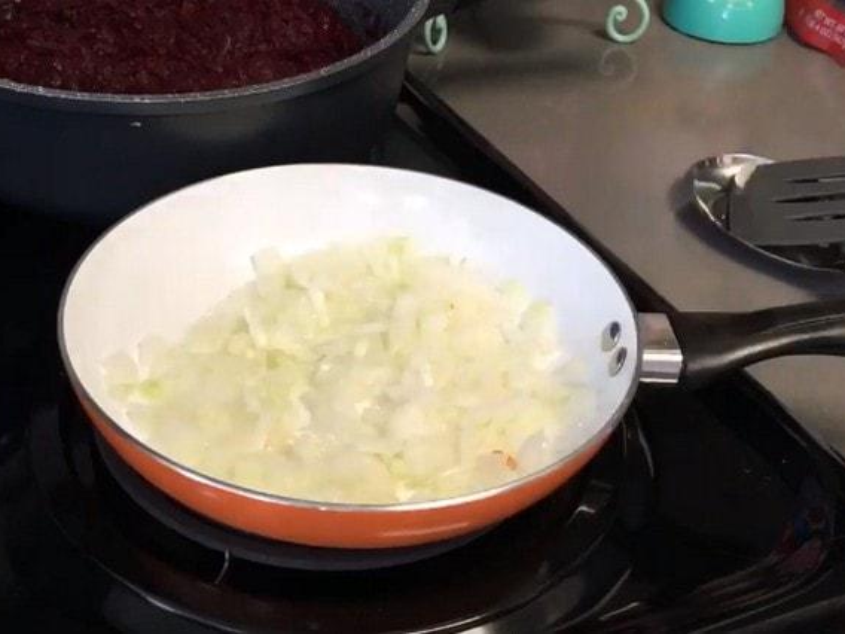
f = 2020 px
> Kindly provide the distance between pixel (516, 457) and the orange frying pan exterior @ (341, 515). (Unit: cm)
11.7
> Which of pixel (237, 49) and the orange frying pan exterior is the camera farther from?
pixel (237, 49)
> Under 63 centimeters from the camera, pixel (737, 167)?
no
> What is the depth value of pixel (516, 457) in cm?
89.6
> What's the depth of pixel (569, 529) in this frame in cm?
90.2
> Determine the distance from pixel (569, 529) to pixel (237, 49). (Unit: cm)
34.6
